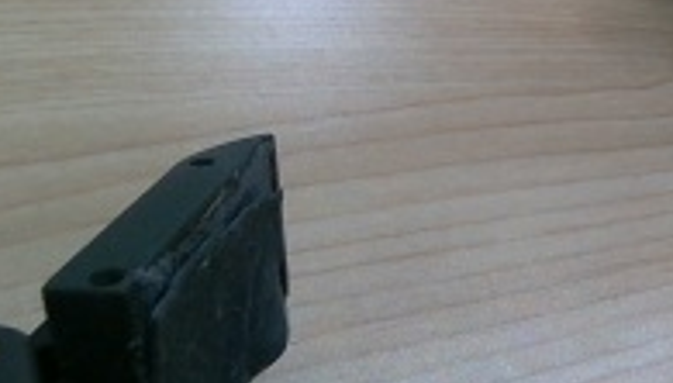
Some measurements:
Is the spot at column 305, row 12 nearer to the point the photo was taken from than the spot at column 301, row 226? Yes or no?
no

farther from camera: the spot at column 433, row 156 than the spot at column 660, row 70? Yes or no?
no

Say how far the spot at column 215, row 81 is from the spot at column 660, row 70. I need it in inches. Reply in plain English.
approx 4.4 inches

